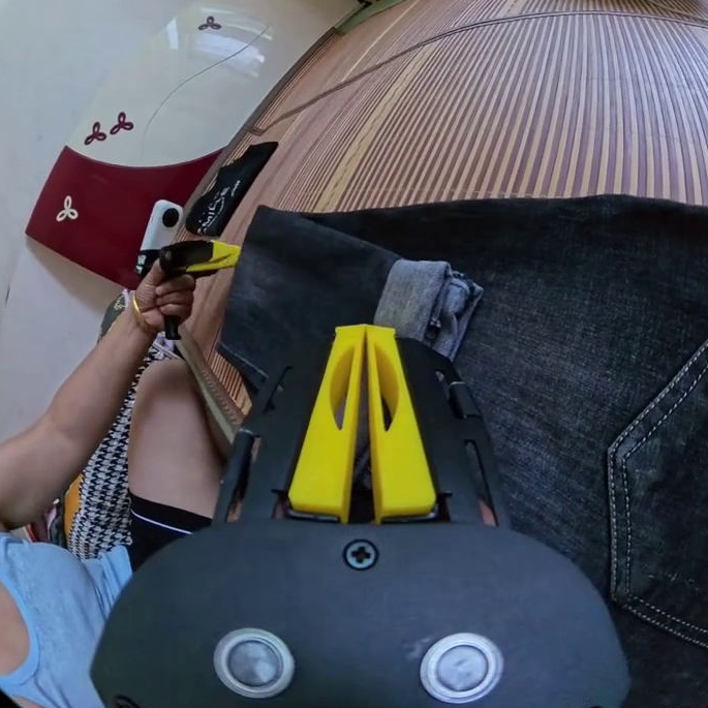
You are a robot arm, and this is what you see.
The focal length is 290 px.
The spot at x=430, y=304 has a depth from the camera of 231 millimeters.
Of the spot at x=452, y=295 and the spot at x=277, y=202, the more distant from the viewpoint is the spot at x=277, y=202.
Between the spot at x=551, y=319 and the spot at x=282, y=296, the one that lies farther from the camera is the spot at x=282, y=296.
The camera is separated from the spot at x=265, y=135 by 1089 millimeters.
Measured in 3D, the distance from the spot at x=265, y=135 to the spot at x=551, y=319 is 1453 millimeters.
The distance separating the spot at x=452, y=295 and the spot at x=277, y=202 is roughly 577 millimeters.
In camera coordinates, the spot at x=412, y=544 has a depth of 49 millimeters.
